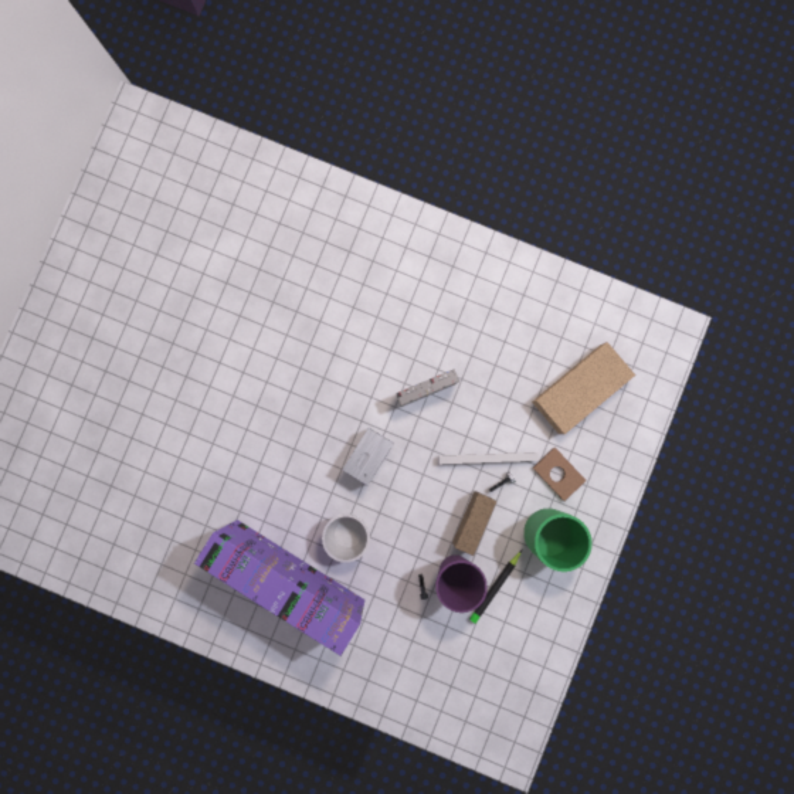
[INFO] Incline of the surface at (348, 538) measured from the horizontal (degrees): 1°
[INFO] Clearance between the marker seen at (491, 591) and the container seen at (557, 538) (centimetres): 0.9 centimeters
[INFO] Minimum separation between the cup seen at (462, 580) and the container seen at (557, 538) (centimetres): 8.0 centimeters
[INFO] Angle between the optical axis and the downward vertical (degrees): 3°
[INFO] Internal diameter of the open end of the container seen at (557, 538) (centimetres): 7.2 centimeters
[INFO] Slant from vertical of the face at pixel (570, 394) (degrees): 90°
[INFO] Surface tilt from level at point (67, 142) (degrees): 90°
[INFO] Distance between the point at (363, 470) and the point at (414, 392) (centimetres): 13.8 centimeters
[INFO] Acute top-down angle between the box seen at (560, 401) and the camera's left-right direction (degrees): 39°
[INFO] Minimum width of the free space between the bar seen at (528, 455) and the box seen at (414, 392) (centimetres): 9.2 centimeters
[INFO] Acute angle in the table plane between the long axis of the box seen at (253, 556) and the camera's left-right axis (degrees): 32°
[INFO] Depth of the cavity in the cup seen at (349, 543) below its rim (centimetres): 4.5 centimeters
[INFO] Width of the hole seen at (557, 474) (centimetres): 2.4 centimeters
